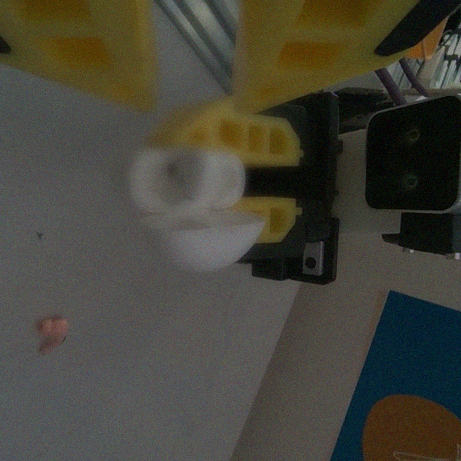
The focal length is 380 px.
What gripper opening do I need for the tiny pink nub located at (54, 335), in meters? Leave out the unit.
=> 0.019
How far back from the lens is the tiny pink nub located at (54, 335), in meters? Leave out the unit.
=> 0.301
